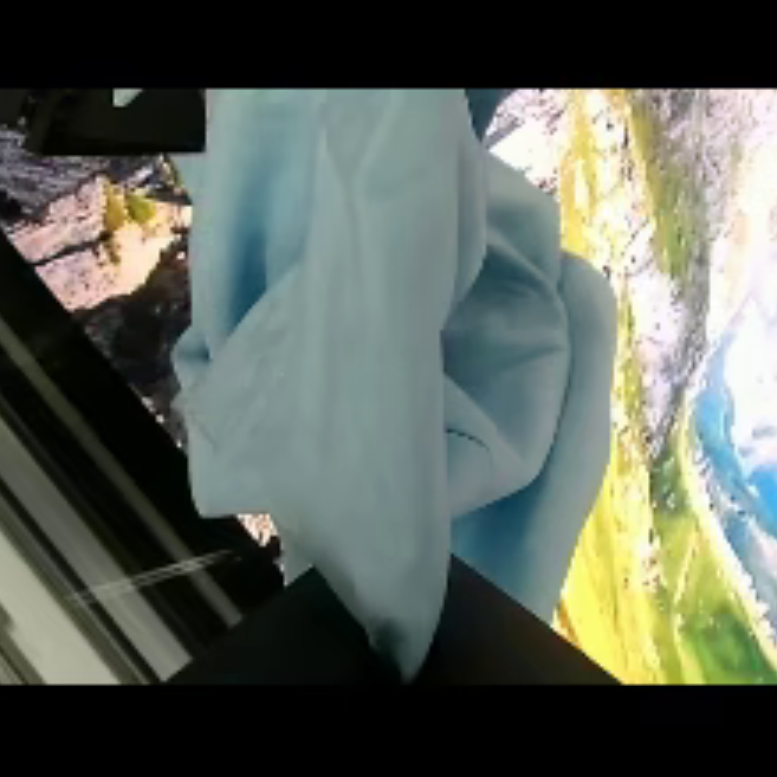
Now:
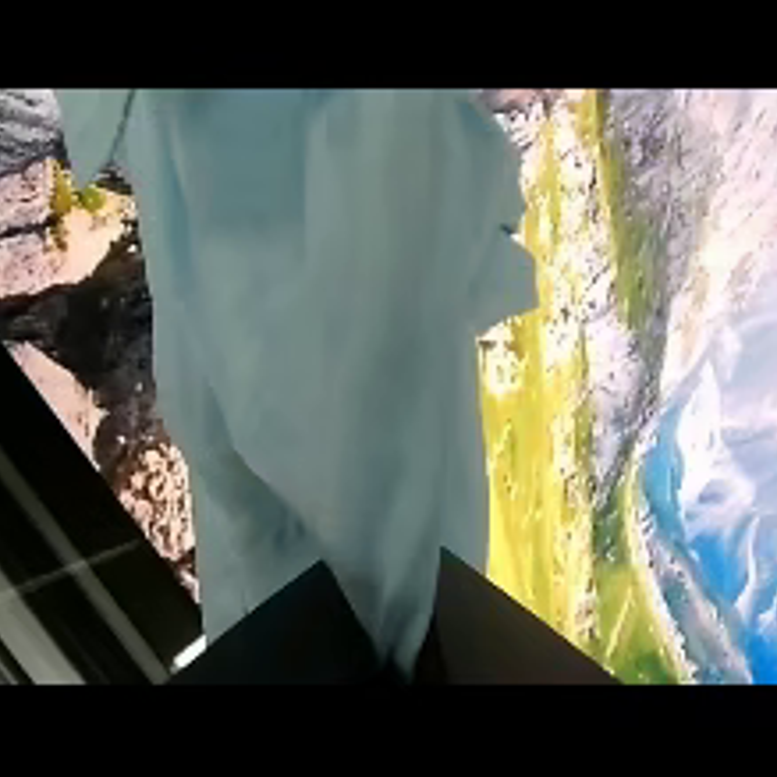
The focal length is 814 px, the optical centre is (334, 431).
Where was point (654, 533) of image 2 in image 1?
[712, 475]
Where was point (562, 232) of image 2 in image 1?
[598, 193]
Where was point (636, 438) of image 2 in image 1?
[686, 384]
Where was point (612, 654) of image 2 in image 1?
[679, 601]
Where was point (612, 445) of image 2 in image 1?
[663, 394]
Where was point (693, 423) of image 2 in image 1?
[744, 366]
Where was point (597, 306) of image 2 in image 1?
[638, 261]
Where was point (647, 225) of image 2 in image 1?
[682, 176]
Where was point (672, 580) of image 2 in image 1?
[733, 519]
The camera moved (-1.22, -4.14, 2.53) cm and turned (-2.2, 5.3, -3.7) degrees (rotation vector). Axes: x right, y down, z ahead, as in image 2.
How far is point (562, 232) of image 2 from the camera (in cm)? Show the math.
Match in image 1: (598, 193)
Lens distortion: small
Without the rotation = (598, 193) rotated by (2.2, -5.3, 3.7) degrees = (535, 180)
Disparity in y = 180 - 232 = -52 px
Pixels from centre = 180 - 431 = -251 px
Depth = (focal length · move down - pixels from centre · move ahead) / disparity = (814 · (-4.14) - (-251) · 2.53) / (-52) = (-3369.96 - (-635.03)) / (-52) = -2734.93 / (-52) = 52.6 cm
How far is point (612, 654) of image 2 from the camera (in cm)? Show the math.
Match in image 1: (679, 601)
Lens distortion: small
Without the rotation = (679, 601) rotated by (2.2, -5.3, 3.7) degrees = (581, 582)
Disparity in y = 582 - 654 = -72 px
Pixels from centre = 582 - 431 = 151 px
Depth = (focal length · move down - pixels from centre · move ahead) / disparity = (814 · (-4.14) - 151 · 2.53) / (-72) = (-3369.96 - 382.03) / (-72) = -3751.99 / (-72) = 52.1 cm
